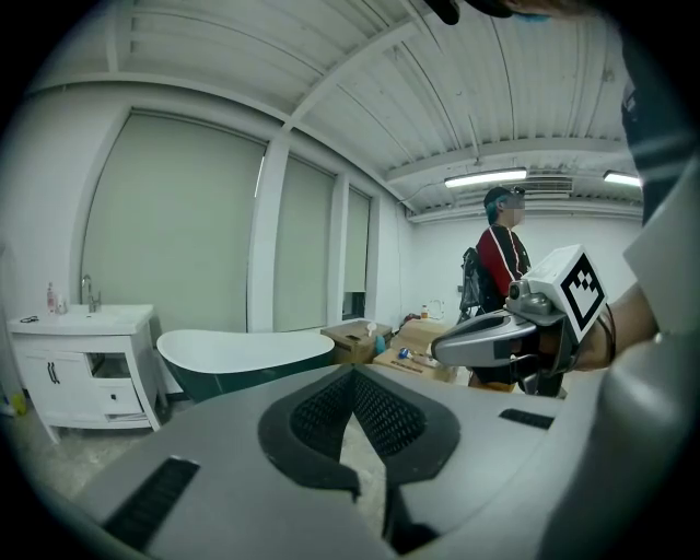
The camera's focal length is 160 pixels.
dist the point at <399, 221> to the point at <303, 363>? Measure in meters. Just the number.
=> 3.07
Say how far the point at <269, 186> is from the point at <219, 223>. Measure in meters. Just the number.
=> 0.60
What's the distance from my viewpoint to the point at <303, 363>? Measure in meters. Just the number.
=> 1.01
